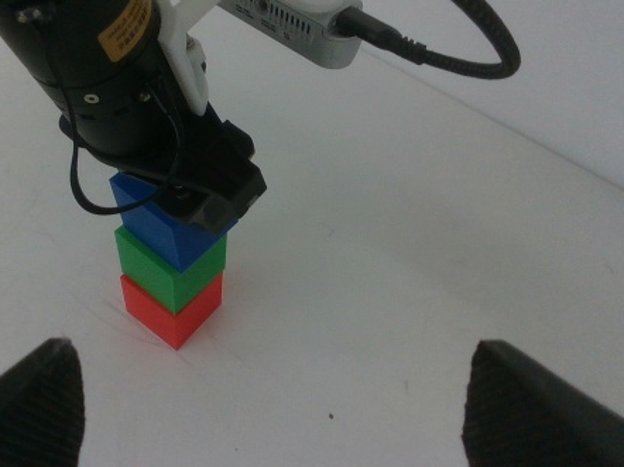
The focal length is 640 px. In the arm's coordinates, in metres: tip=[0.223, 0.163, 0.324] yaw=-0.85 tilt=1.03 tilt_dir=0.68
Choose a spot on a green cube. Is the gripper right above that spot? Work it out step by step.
Green cube: at (174, 288)
Spot straight below the gripper: below the picture
Gap right in the picture ≈ -0.036 m
Gap up in the picture ≈ 0.155 m
Picture right, in the arm's axes = (cos(yaw), sin(yaw)) = (cos(-0.85), sin(-0.85)) = (0.660, -0.751)
Picture up, in the arm's axes = (-sin(yaw), cos(yaw)) = (0.751, 0.660)
Move = gap right × picture right + gap up × picture up = -0.036 × (0.660, -0.751) + 0.155 × (0.751, 0.660) = (0.093, 0.129) m
Goal = tip + move = (0.223, 0.163) + (0.093, 0.129) = (0.316, 0.292) m
Distance to move = √(0.093² + 0.129²) = 0.159 m
Lined up (within 0.02 m)? 0.159 ≥ 0.02, so no
